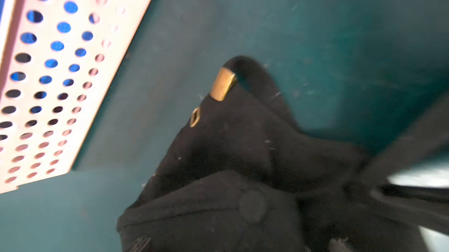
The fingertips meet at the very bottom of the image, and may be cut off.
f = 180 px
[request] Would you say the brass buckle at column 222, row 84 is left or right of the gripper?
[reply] left
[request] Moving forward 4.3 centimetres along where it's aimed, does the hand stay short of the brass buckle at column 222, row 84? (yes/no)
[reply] yes
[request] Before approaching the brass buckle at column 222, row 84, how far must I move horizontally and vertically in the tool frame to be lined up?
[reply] left: 1.3 centimetres; up: 6.5 centimetres
